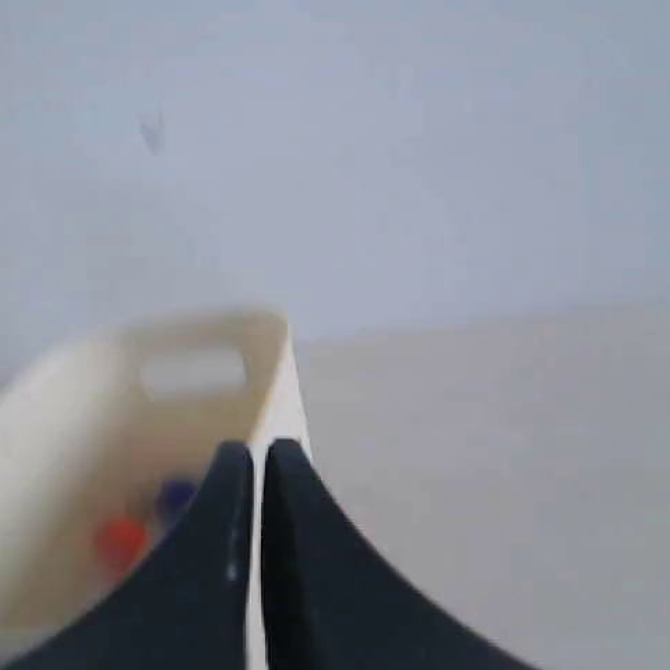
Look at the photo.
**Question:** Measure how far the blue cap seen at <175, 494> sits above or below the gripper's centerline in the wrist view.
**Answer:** 23.4 centimetres down

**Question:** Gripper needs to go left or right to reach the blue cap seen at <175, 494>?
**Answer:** left

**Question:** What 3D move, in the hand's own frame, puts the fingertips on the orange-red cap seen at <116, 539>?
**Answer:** 9.8 centimetres to the left, 24.7 centimetres down and 29.3 centimetres forward

